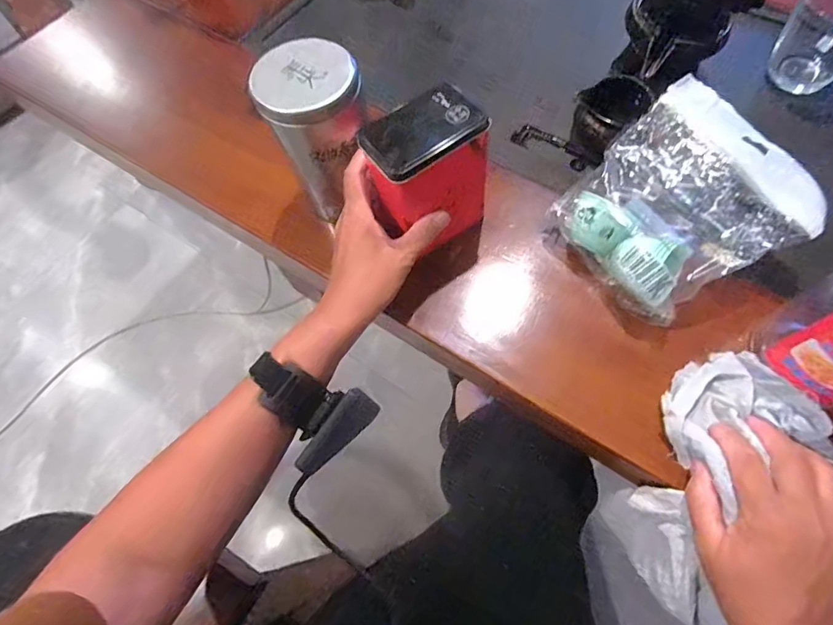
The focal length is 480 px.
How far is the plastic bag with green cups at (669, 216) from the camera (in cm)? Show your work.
Opposite edges: (765, 137), (616, 298)
Actual size ≈ 20.0 cm
Apparent size = √((765 - 616)² + (298 - 137)²) = 219 px
Distance from the camera = focal length · actual size / apparent size = 480 · 20.0 / 219 = 43.8 cm
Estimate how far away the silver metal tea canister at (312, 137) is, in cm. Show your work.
Opposite edges: (253, 64), (341, 212)
Actual size ≈ 15.2 cm
Apparent size = √((341 - 253)² + (212 - 64)²) = 172 px
Distance from the camera = focal length · actual size / apparent size = 480 · 15.2 / 172 = 42.4 cm
